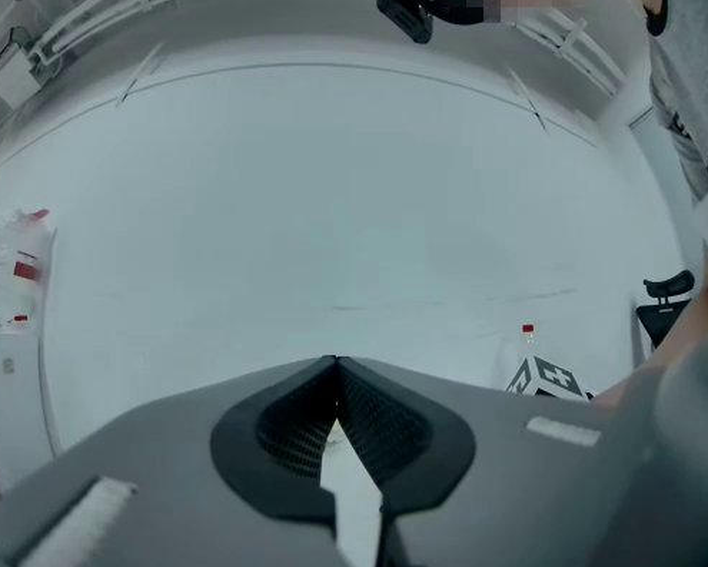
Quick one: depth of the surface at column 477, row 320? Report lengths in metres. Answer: 0.622
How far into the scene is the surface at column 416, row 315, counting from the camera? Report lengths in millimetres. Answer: 594
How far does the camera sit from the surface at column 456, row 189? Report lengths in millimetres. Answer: 680
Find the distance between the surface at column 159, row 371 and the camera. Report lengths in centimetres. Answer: 46.0
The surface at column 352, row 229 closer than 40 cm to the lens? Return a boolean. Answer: False
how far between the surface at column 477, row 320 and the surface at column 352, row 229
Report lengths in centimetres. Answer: 46.5
